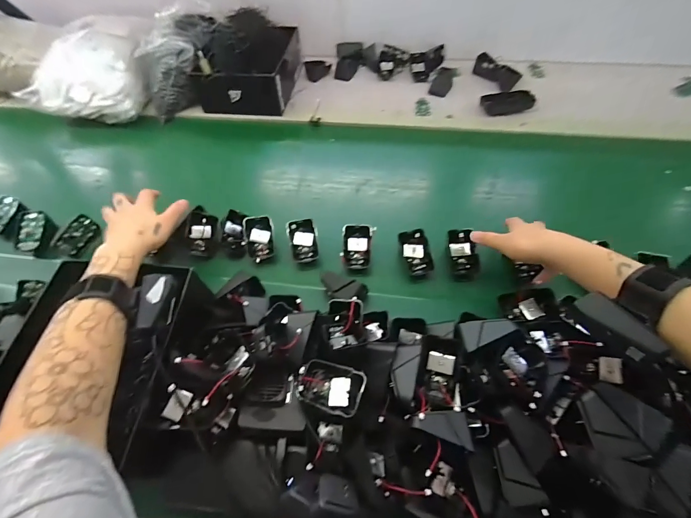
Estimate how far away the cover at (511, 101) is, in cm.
72.6
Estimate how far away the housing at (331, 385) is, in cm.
35.4
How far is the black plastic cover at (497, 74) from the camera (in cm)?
78.4
